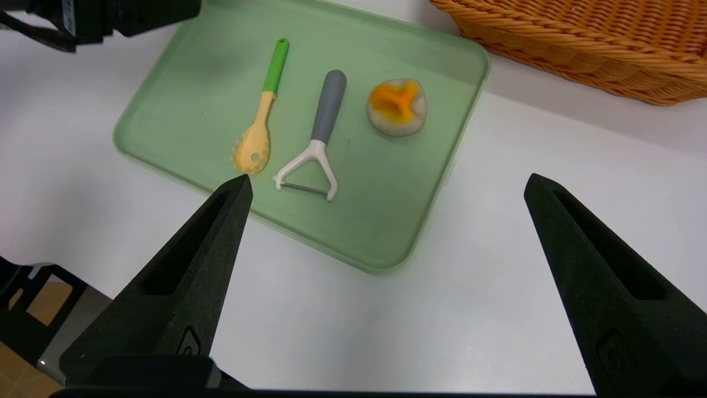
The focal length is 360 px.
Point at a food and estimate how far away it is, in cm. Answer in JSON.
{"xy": [396, 100], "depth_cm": 34.0}
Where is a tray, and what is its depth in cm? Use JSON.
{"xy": [190, 112], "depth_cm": 42.9}
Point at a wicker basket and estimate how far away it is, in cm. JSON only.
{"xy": [624, 46], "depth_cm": 27.7}
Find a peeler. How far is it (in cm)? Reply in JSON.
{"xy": [334, 80], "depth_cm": 38.5}
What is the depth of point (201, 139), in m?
0.415
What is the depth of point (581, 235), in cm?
8.5
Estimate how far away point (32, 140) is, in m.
0.457
